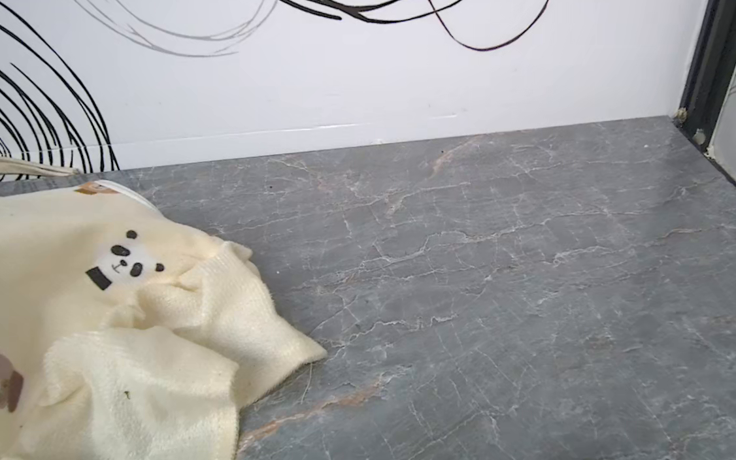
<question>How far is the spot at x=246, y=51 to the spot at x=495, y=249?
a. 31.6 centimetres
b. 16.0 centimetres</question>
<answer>a. 31.6 centimetres</answer>
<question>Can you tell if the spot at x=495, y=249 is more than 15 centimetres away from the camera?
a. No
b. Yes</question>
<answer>b. Yes</answer>
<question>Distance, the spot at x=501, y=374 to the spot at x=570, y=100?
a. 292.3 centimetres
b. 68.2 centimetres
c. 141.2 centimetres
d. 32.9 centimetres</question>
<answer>d. 32.9 centimetres</answer>
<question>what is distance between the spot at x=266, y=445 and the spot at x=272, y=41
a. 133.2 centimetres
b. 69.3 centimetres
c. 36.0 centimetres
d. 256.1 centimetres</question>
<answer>c. 36.0 centimetres</answer>
